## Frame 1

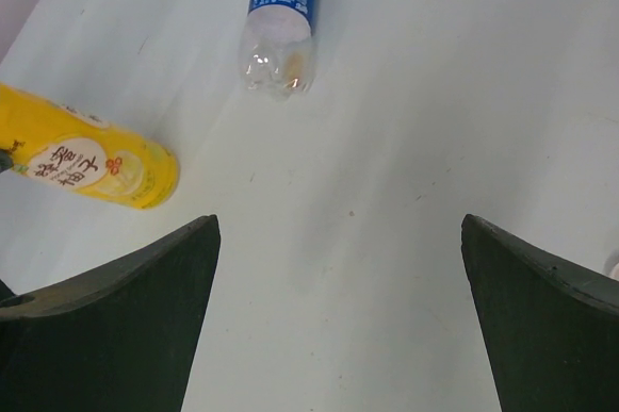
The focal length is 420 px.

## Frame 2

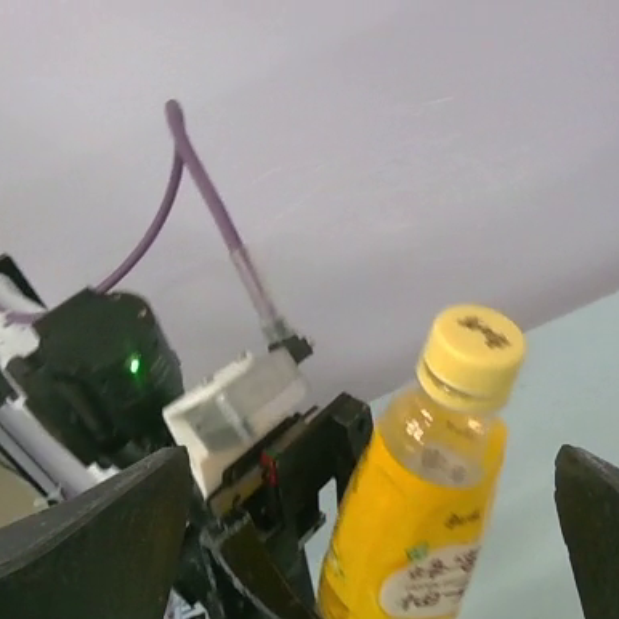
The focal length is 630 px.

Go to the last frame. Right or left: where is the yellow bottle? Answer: right
